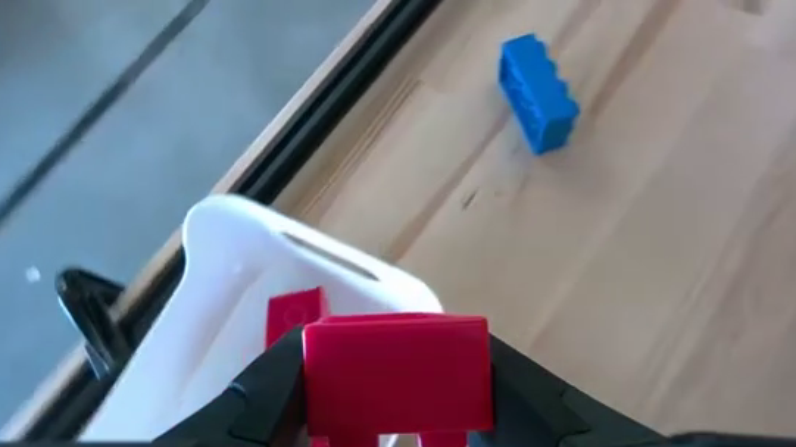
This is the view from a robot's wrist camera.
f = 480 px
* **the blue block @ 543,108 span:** 70 mm
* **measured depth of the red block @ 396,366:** 81 mm
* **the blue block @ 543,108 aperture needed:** 33 mm
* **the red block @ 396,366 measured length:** 31 mm
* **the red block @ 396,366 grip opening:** 20 mm
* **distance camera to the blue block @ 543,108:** 267 mm
